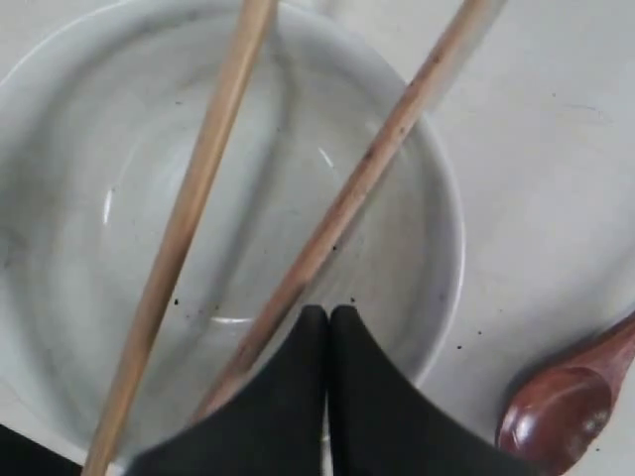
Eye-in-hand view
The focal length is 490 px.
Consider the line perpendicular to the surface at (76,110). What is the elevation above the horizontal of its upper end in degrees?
20

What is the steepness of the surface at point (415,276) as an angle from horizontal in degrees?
70

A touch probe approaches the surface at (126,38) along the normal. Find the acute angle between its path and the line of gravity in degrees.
67

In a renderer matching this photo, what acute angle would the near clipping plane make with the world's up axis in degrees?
77

